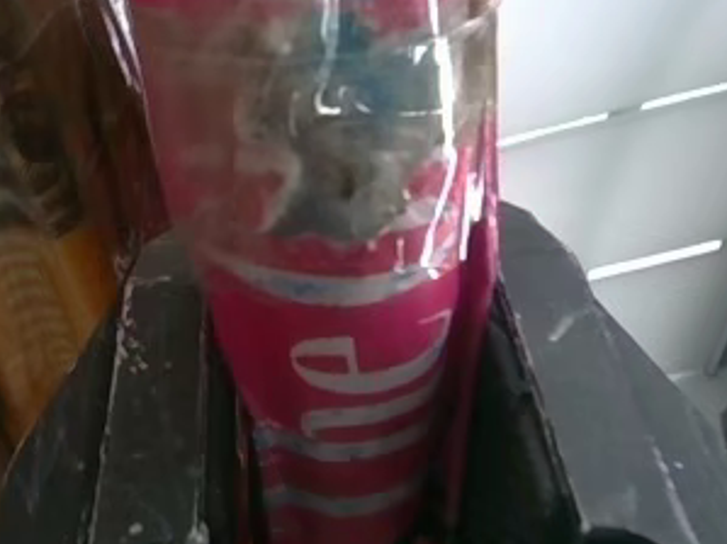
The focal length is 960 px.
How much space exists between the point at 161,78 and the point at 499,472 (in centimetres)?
3.4

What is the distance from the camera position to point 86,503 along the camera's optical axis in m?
0.061

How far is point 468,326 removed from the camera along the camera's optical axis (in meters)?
0.071

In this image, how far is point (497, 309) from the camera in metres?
0.071

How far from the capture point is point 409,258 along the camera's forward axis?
0.064m

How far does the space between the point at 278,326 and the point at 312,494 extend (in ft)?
0.050

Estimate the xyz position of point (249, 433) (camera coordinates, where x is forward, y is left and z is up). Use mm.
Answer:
(71, 8, -12)

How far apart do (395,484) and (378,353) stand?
12 mm

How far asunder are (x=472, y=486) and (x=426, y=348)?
12 mm

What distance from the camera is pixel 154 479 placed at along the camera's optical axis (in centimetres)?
6.1

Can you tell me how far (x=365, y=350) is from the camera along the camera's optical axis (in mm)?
66

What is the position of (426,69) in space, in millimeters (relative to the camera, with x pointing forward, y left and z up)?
(59, -4, 12)

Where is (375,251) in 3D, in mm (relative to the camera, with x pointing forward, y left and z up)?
(63, -1, 1)

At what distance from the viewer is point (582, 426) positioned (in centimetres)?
6.4

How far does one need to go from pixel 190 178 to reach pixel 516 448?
2.7 cm

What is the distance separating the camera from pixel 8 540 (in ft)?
0.199

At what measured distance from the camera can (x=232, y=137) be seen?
2.33 inches
